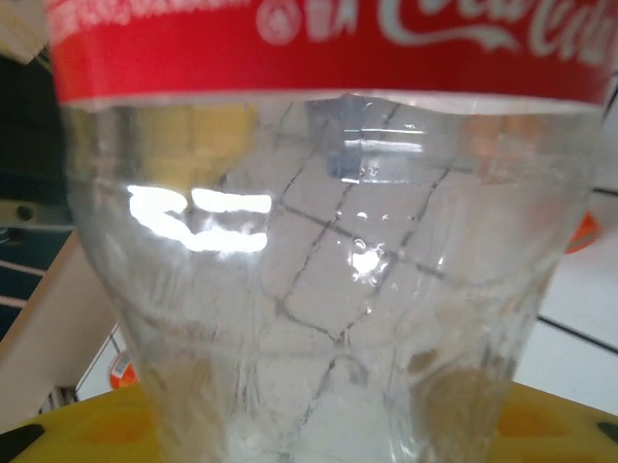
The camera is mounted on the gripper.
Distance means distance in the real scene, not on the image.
the point at (539, 431)–the point at (560, 321) distance	9.4 inches
d(the point at (565, 323), the point at (45, 177))	11.7 inches
the point at (45, 177) depth estimate	6.1 inches
distance camera to the point at (565, 323)	10.3 inches
